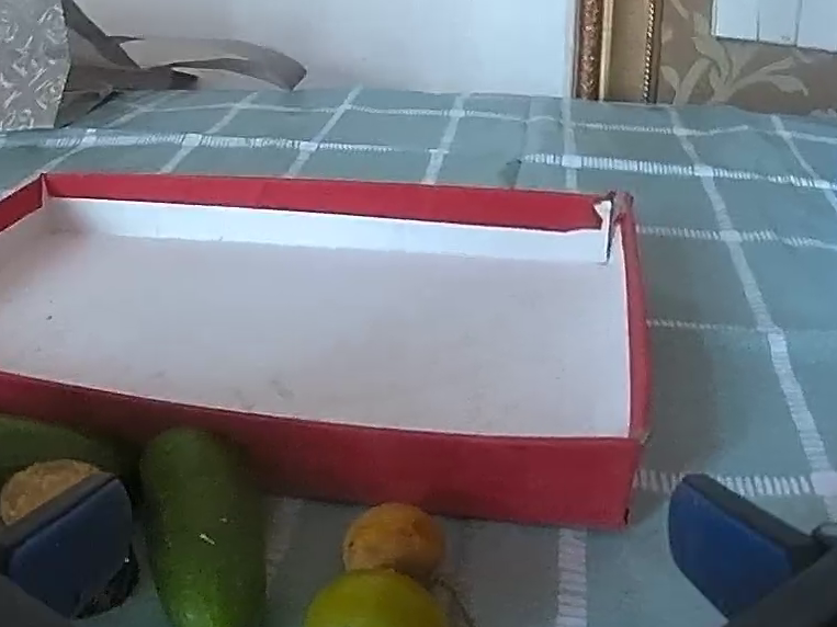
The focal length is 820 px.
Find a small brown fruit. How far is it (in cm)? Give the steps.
Pixel: (394, 538)
Edges: (347, 532), (445, 550)
Size in the image = sqrt((445 - 347)**2 + (550 - 532)**2) = 100 px
True size ~ 2.7 cm
Depth = focal length * true size / size in the image = 820 * 2.7 / 100 = 22.1 cm
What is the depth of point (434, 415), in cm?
28.9
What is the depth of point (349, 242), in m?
0.406
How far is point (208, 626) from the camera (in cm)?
18.5
